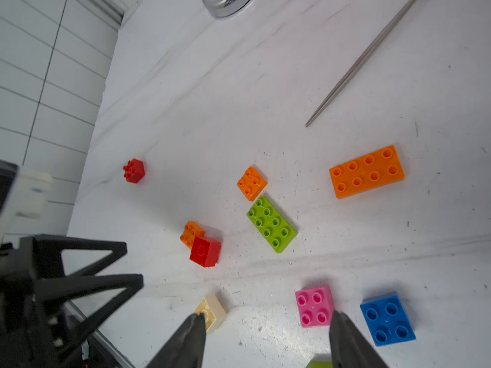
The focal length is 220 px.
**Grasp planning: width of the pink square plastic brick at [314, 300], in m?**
0.035 meters.

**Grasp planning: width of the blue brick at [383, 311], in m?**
0.032 meters.

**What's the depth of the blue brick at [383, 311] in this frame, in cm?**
18.6 centimeters.

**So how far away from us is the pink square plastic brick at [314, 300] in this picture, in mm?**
213 millimeters.

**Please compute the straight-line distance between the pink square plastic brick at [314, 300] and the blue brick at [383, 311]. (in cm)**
5.8 centimeters.

